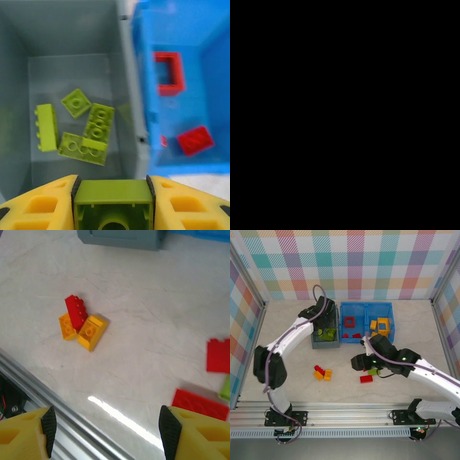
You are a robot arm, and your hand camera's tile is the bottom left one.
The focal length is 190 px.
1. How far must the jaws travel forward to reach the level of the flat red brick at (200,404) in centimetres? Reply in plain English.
Close to 11.1 cm.
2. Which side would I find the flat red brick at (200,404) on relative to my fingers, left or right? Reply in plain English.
I'm going with right.
